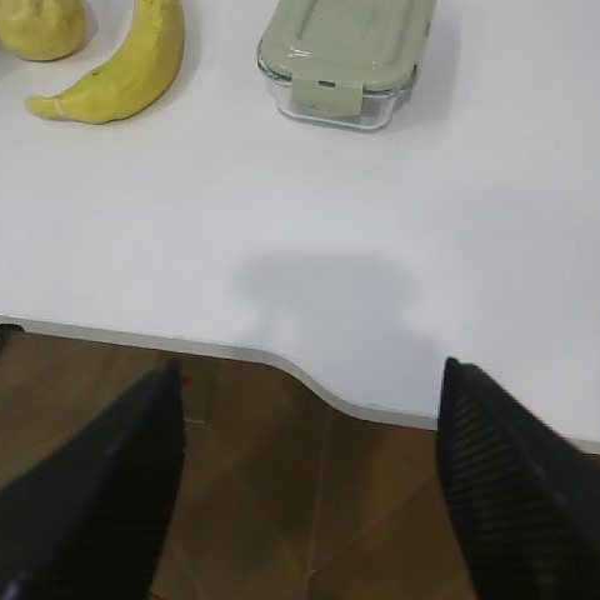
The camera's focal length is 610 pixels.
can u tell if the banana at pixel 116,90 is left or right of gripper left
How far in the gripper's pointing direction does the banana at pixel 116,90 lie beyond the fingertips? 334 mm
